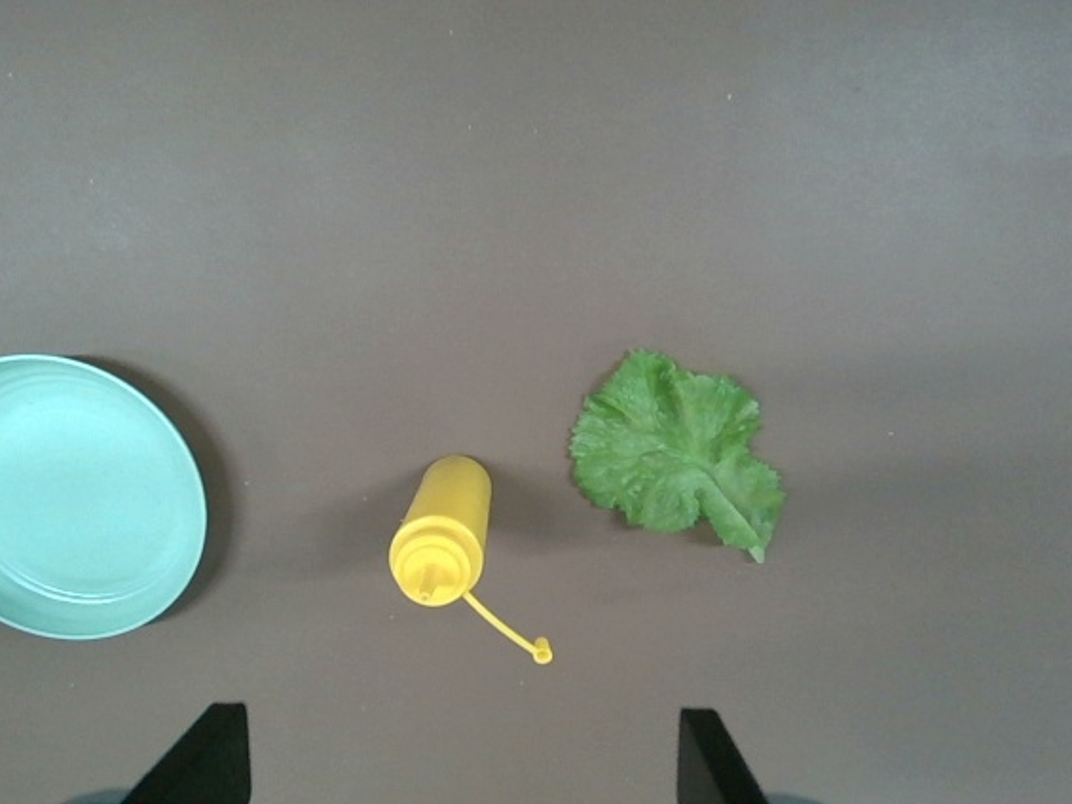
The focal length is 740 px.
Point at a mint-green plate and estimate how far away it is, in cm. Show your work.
Pixel: (55, 501)
Edge pixels: (56, 357), (56, 636)
Span in pixels = 636 - 357 = 279 px
True span ≈ 19.3 cm
Distance from the camera = focal length × true span / span in pixels = 740 × 19.3 / 279 = 51.2 cm
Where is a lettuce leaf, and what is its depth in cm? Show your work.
Pixel: (659, 446)
Edge pixels: (581, 417), (779, 483)
Span in pixels = √((779 - 581)² + (483 - 417)²) = 209 px
True span ≈ 14.3 cm
Distance from the camera = focal length × true span / span in pixels = 740 × 14.3 / 209 = 50.6 cm
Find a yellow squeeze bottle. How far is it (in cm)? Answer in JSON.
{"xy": [435, 558], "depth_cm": 35.7}
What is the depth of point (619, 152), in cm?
44.9
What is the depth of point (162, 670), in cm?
53.9
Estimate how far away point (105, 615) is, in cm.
50.8
